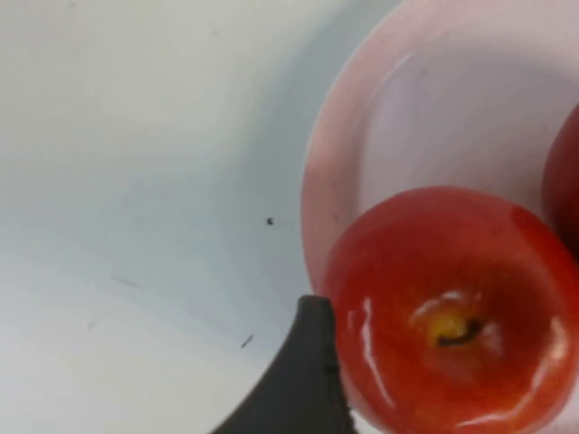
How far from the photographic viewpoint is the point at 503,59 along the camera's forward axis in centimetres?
20.5

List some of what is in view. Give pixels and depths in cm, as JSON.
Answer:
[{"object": "pink plate", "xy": [344, 154], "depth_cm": 20.9}]

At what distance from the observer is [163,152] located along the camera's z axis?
0.230m

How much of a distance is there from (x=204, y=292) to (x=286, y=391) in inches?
6.16

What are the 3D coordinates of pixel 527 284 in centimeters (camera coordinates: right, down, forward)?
(6.0, 1.5, 13.6)

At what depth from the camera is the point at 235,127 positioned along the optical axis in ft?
0.740

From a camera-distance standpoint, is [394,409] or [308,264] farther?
[308,264]

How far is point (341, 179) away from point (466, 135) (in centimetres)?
5.0

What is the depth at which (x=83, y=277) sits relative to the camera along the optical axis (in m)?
0.235

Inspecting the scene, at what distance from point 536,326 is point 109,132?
18.1 centimetres

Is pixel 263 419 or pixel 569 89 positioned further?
pixel 569 89

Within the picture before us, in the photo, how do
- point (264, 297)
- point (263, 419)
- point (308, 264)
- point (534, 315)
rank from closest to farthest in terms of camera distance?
point (263, 419) → point (534, 315) → point (308, 264) → point (264, 297)

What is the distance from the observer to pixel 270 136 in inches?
8.79

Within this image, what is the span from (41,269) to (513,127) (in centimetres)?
20.1

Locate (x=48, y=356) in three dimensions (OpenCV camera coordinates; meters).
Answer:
(-0.102, 0.057, 0.237)

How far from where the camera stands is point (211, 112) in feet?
0.746

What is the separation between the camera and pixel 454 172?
0.682 ft

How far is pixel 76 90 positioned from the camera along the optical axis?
0.237m
